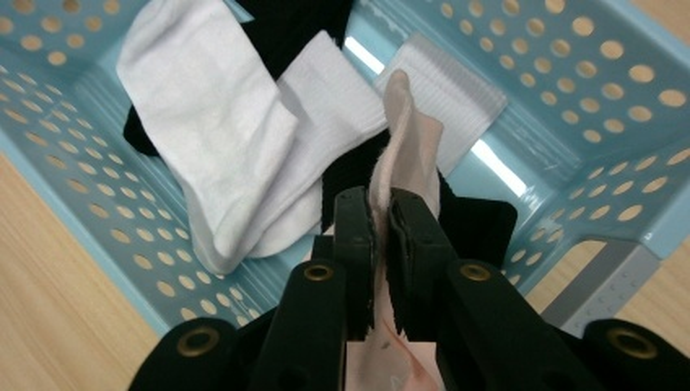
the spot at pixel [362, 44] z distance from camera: 0.220 m.
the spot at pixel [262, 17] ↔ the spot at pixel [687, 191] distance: 0.225 m.
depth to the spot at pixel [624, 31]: 0.135 m.
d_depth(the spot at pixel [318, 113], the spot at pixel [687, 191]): 0.072 m.
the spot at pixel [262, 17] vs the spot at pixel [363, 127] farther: The spot at pixel [262, 17].
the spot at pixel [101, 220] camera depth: 0.146 m.
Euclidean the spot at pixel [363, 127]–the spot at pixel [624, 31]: 0.115 m.
